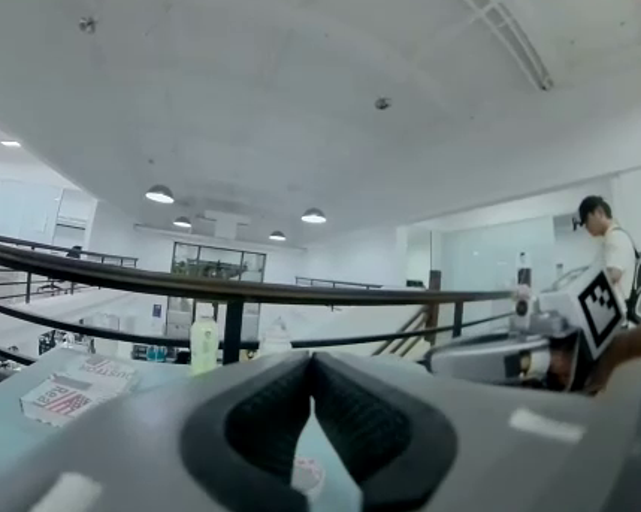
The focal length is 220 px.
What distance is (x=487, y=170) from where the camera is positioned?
2637 mm

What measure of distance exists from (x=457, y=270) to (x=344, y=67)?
15.284 ft

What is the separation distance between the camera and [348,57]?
2105 millimetres

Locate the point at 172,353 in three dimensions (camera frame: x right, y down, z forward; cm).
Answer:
(-453.2, 309.3, 593.6)

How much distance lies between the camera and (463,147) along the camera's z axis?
2.94m

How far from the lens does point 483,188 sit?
2.71 m

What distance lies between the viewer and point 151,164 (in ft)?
14.06

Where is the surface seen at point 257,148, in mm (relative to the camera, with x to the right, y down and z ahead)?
(-1216, -2107, 4017)

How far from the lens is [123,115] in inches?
105.40

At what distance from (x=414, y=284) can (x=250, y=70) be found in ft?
17.27

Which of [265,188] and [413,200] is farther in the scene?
[265,188]

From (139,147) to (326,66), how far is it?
4.08m

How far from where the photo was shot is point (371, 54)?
6.680 feet

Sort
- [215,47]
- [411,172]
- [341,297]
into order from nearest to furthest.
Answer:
[341,297] < [215,47] < [411,172]

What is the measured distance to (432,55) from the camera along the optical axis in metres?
1.93

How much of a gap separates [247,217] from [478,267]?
234.05 inches

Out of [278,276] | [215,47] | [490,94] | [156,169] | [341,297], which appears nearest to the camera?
[341,297]

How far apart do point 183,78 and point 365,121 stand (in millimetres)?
2807

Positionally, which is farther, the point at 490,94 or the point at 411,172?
the point at 411,172

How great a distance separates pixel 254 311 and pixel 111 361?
7992mm

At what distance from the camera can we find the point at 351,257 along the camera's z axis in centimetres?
569.2

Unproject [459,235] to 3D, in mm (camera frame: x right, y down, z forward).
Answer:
(3259, -457, 4855)

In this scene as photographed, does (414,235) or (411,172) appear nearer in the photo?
(411,172)
